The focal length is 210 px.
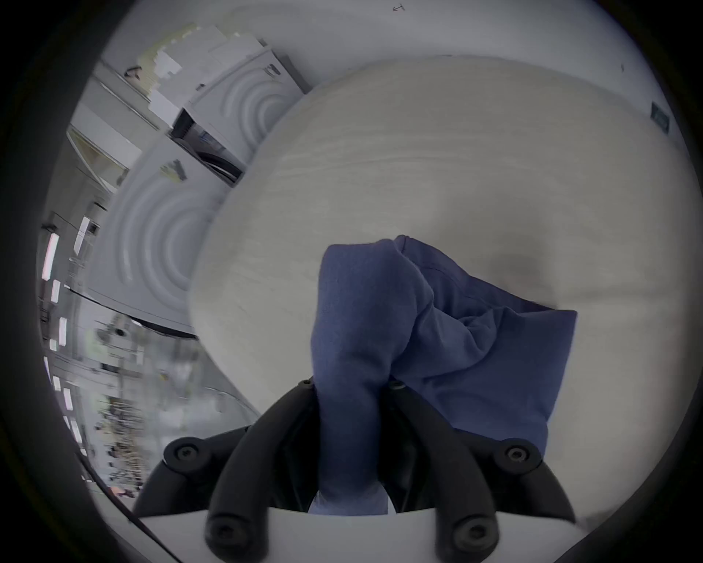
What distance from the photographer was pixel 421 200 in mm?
210

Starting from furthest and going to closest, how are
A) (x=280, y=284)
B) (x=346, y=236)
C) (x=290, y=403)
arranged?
(x=280, y=284), (x=346, y=236), (x=290, y=403)

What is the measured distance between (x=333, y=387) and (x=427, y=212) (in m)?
0.190

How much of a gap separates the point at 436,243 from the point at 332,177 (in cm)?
20.2

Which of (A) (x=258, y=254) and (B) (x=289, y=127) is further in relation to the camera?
(B) (x=289, y=127)

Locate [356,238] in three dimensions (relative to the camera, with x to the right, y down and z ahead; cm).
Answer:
(0.4, -5.0, 23.4)

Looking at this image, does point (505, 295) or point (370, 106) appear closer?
point (505, 295)

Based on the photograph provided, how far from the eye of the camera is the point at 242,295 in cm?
31.8

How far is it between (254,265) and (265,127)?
722mm

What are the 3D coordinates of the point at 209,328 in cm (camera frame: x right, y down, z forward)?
(-28.9, 9.5, 35.1)

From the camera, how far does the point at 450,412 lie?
12.9 centimetres

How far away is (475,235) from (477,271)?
0.122ft

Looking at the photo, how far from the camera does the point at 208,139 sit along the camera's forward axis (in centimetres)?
50.2

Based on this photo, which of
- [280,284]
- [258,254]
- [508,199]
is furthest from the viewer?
[258,254]

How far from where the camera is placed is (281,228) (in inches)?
12.47

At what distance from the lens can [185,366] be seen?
1340 millimetres

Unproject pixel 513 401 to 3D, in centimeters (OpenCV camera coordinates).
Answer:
(12.2, 9.0, 10.9)

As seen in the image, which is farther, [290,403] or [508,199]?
[508,199]

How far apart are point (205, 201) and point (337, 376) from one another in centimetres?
75.0

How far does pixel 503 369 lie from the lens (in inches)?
4.77

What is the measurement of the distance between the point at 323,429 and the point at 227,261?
413 millimetres

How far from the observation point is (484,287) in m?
0.153

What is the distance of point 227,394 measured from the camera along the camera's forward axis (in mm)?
1028
